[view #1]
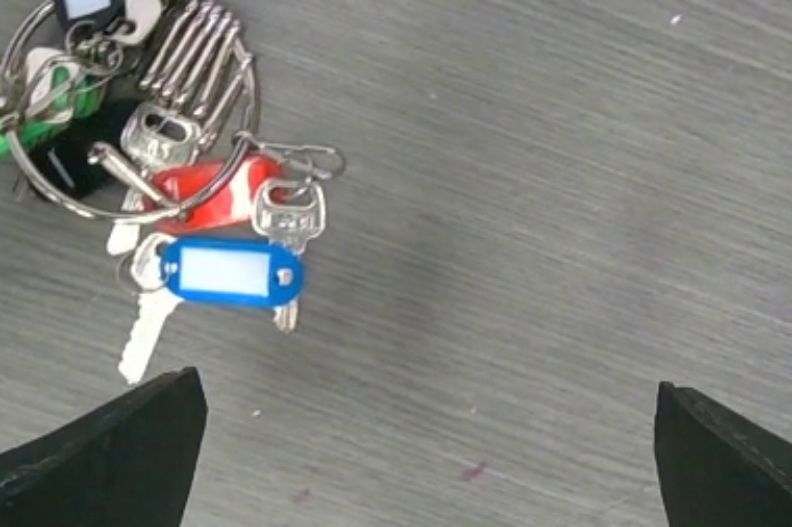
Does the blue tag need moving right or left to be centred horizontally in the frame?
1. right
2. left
1
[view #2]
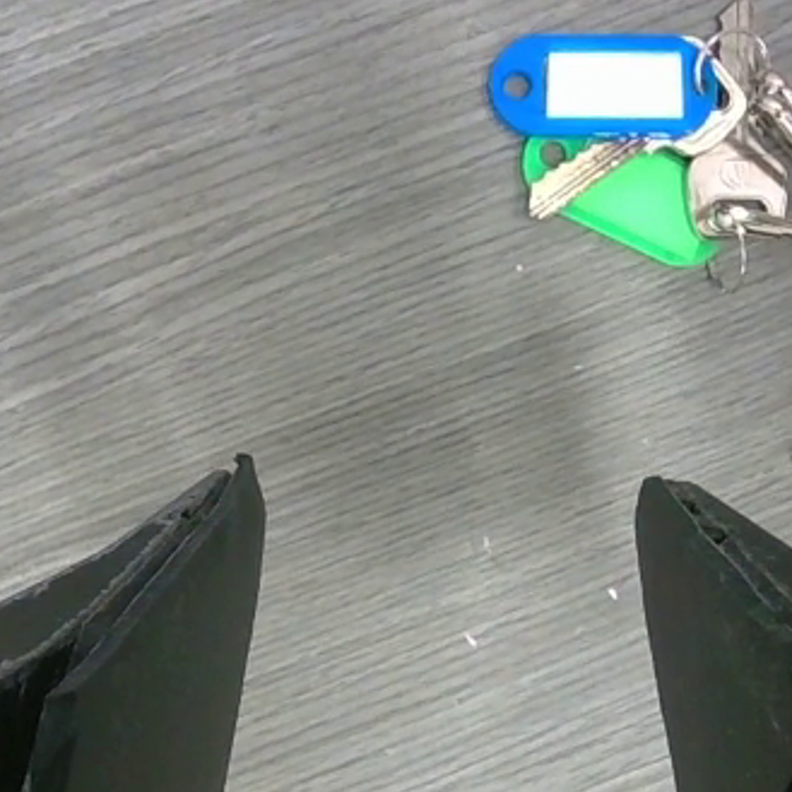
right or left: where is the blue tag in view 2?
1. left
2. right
2
